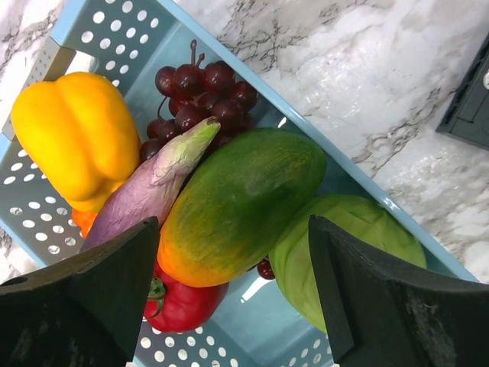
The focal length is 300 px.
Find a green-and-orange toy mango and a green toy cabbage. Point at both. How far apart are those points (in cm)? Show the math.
Green-and-orange toy mango: at (244, 192), depth ≈ 14.4 cm
Green toy cabbage: at (373, 223), depth ≈ 15.8 cm
Offset in the image plane ≈ 7.0 cm
Depth offset = 15.8 - 14.4 = 1.4 cm
Distance = √(offset in the image plane² + depth offset²) = √(7.0² + 1.4²) = 7.1 cm
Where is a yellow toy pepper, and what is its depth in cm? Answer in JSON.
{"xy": [76, 138], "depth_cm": 17.4}
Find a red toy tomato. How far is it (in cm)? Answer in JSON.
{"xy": [179, 306], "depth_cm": 21.8}
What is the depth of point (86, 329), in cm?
8.1
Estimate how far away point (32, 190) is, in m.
0.26
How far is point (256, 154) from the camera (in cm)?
14.6
